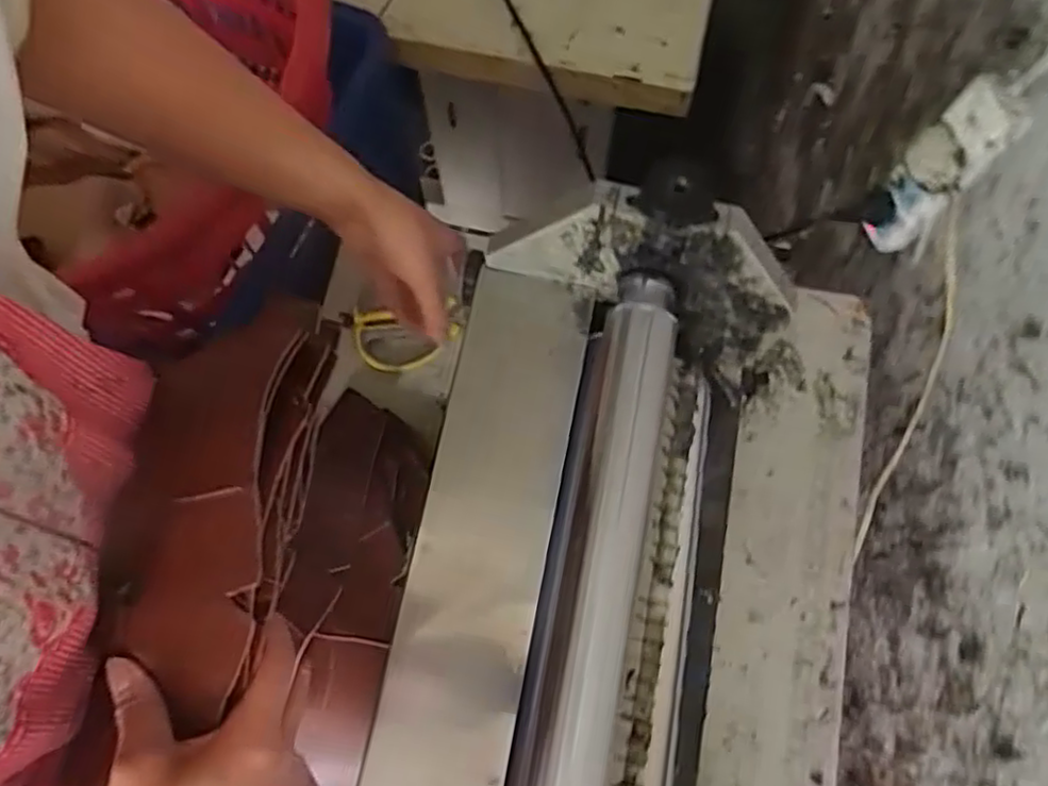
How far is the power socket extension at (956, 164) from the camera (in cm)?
65.3
